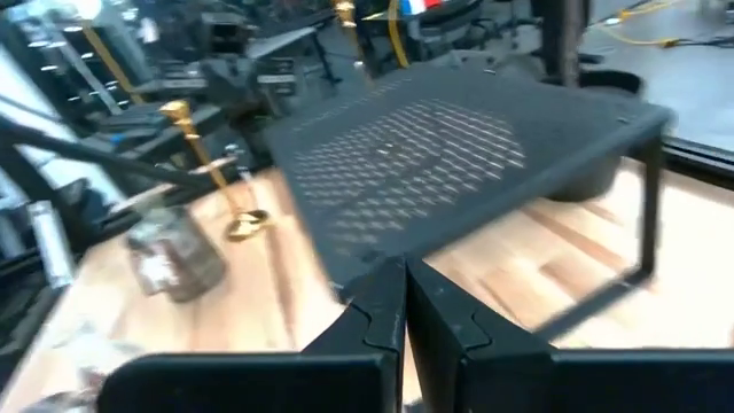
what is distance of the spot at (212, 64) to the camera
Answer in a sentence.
From the look of it, the spot at (212, 64) is 48.9 centimetres from the camera.
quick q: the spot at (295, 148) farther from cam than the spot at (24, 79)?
No.
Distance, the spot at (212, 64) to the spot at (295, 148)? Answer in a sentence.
The vector from the spot at (212, 64) to the spot at (295, 148) has a length of 23.5 centimetres.
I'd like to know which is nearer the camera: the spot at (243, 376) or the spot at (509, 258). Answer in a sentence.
For the spot at (243, 376) versus the spot at (509, 258), closer to the camera is the spot at (243, 376).
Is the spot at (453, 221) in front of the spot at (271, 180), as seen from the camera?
Yes.
